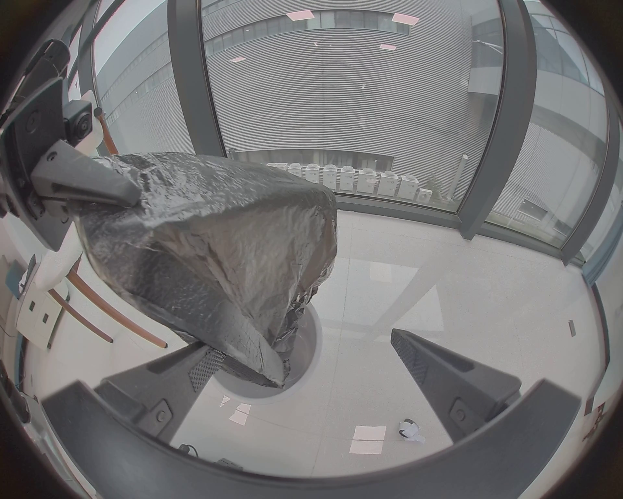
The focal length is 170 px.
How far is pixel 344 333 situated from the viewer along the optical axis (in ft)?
1.55

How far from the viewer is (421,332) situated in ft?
1.39

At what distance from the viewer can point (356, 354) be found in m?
0.43

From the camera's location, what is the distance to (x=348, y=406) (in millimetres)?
343

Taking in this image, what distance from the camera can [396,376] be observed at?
1.248 ft

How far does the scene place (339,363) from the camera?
0.42 meters

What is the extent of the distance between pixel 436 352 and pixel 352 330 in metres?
0.47

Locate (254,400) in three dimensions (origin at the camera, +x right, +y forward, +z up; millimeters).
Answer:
(-85, 196, -225)

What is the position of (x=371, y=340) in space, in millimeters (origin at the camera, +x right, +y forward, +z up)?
(182, 452, -267)

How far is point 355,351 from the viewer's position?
43.8 centimetres

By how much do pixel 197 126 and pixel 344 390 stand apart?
119.6 centimetres

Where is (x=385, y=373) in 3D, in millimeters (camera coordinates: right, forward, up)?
(214, 392, -347)

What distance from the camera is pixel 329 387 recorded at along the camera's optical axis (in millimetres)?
383

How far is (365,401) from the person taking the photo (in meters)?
0.35
